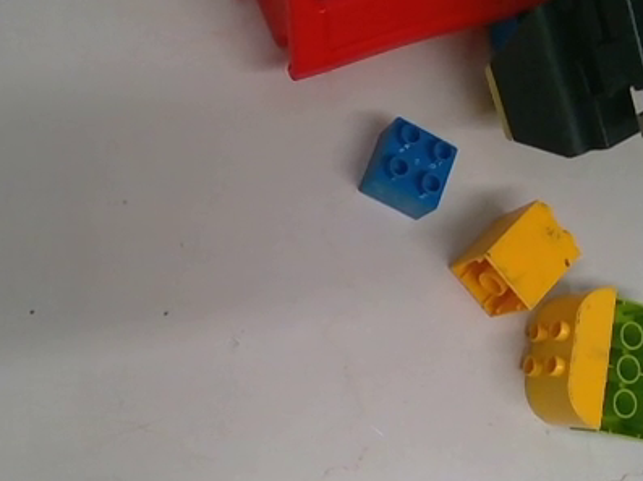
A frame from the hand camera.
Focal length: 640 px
- Estimate the camera's range to the small blue brick at (x=410, y=166). Tell me briefly.
- Roughly 10.6 inches from the viewpoint.
- For my lab report, what is the width of the small blue brick at (x=410, y=166)? Answer in a sentence.
- I'd say 1.3 inches.
- Work out how far the small blue brick at (x=410, y=166) is from the green brick at (x=632, y=374). Tell me briefly.
- Estimated: 5.6 inches.
